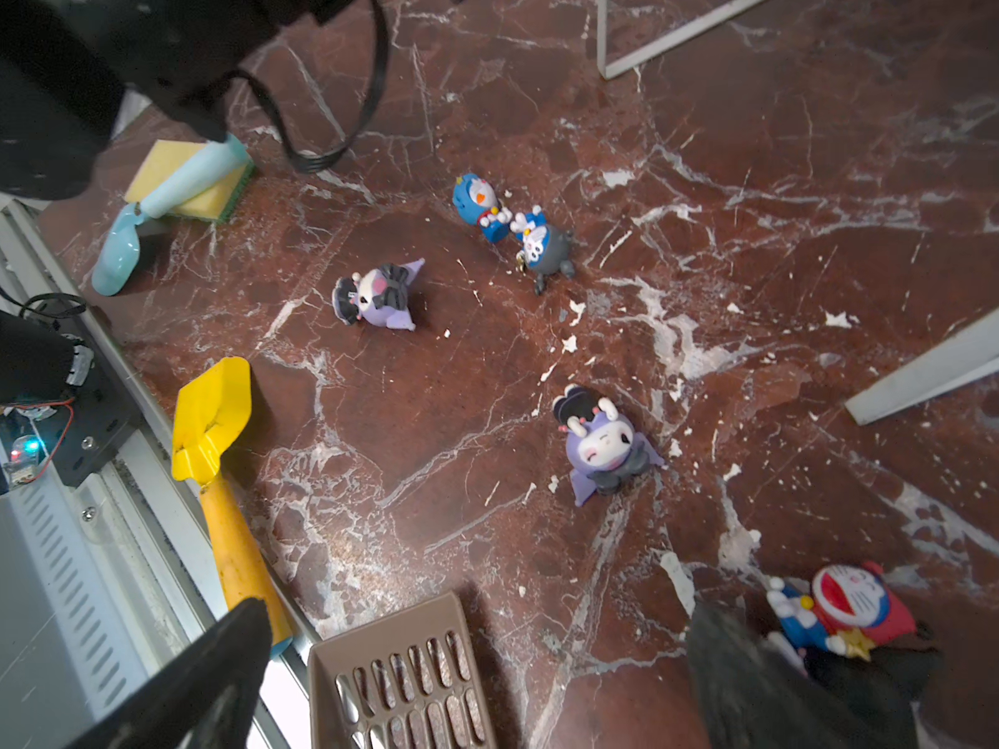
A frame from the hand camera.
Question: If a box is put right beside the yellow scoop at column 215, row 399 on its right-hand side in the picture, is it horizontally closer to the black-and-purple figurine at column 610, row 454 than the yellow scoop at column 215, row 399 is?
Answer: yes

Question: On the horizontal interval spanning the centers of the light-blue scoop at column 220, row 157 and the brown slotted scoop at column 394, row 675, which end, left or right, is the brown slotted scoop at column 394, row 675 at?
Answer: right

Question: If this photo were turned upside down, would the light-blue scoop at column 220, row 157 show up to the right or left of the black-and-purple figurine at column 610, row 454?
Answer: right

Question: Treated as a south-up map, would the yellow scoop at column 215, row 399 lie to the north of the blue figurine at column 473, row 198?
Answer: yes

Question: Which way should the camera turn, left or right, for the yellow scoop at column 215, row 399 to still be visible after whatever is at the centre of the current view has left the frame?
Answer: left

